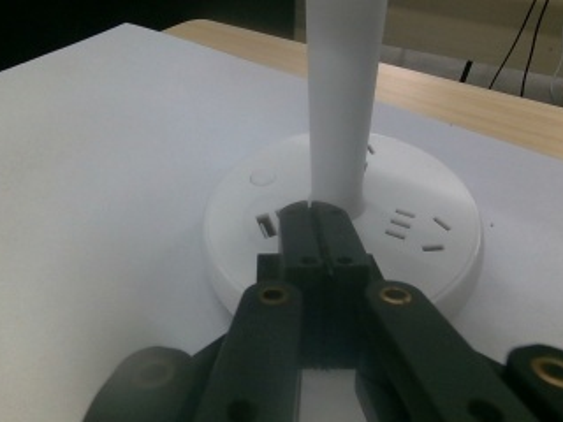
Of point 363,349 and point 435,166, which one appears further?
point 435,166

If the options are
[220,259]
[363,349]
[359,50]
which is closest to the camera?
[363,349]

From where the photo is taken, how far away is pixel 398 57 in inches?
56.25

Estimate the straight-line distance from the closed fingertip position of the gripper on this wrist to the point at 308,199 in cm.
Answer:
5.3

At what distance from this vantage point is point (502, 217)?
18.9 cm

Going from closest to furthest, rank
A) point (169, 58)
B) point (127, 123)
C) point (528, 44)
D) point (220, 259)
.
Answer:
point (220, 259) → point (127, 123) → point (169, 58) → point (528, 44)

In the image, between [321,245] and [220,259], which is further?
[220,259]

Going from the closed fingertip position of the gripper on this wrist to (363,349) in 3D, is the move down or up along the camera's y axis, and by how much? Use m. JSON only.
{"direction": "down", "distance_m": 0.021}

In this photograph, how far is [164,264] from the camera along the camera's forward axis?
0.601ft

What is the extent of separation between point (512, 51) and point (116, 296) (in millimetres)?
1376

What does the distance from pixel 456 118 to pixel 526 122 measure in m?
0.049

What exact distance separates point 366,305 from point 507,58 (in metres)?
1.401

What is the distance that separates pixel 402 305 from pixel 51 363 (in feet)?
0.482

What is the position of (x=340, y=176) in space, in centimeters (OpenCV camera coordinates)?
(2.2, -1.3, 14.1)

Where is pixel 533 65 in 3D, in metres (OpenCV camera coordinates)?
(0.767, -0.441, 1.164)

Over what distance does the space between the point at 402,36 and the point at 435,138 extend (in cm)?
130.0

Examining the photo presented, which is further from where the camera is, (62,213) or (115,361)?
(62,213)

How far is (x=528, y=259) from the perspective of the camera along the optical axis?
171 millimetres

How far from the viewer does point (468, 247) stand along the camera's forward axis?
0.140m

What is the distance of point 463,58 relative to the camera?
127.4cm

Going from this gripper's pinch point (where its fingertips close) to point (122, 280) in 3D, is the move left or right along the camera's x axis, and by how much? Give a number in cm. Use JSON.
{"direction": "left", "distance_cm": 8.2}

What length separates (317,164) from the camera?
5.58 inches

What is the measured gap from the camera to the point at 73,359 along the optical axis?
0.497ft

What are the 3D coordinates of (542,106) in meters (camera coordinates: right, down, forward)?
(0.203, -0.081, 0.298)

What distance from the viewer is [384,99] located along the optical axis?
0.319m

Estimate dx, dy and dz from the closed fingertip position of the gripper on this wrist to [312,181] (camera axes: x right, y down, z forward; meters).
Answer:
(0.005, -0.018, 0.040)

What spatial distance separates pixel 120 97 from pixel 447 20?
1.252 m
